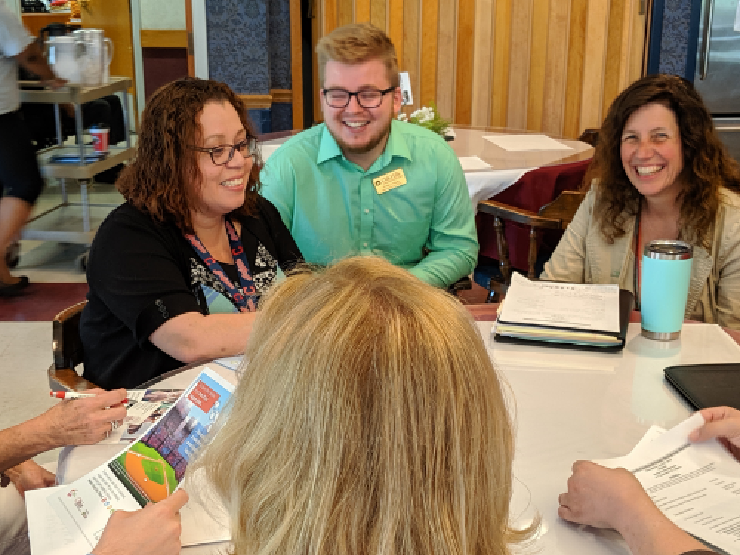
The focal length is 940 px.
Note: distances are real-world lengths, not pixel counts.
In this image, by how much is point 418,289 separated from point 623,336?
1.07m

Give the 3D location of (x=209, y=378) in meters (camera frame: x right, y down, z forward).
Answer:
(-0.23, 0.15, 1.35)

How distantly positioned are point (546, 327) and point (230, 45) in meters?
4.26

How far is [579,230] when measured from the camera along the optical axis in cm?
245

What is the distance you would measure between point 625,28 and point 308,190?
12.4ft

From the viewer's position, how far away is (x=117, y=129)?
666cm

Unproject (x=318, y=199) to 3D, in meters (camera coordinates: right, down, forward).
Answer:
(-0.15, -0.23, 2.77)

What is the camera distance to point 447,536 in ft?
2.73

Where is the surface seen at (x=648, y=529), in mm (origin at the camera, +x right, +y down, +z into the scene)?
(335, 303, 1133)

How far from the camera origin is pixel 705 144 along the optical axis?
7.51ft

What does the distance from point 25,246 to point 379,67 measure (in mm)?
3576

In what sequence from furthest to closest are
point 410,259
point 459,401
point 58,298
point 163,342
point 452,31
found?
point 452,31 → point 58,298 → point 410,259 → point 163,342 → point 459,401

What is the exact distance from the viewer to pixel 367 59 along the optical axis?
2674mm

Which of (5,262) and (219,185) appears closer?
(219,185)

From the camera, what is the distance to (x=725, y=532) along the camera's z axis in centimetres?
120

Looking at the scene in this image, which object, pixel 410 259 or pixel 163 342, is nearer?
pixel 163 342

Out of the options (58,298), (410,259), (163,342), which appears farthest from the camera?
(58,298)

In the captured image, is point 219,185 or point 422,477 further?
point 219,185

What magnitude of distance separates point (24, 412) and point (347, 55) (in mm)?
1746

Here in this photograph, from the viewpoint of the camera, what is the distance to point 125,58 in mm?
7119

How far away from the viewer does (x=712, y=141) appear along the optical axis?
7.52 feet

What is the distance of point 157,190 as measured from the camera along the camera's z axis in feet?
6.41

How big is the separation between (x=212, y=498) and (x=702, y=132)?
1.60 meters
